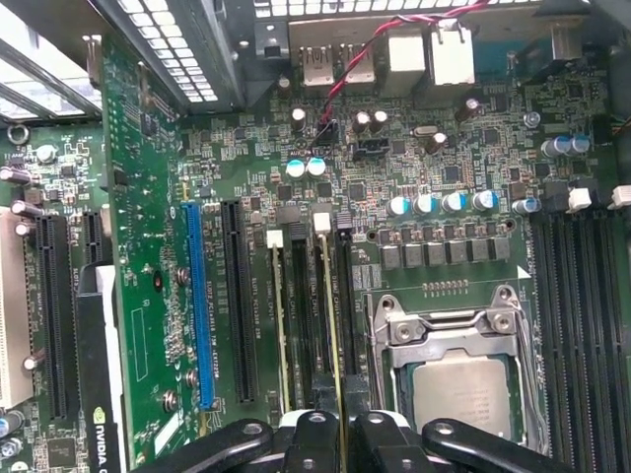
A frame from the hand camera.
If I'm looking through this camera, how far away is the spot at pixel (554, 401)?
About 0.183 meters

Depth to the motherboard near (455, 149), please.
About 0.186 meters

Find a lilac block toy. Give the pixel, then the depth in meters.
Not visible

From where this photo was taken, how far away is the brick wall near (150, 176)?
Brick wall not visible

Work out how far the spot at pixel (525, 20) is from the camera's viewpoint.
About 0.161 meters

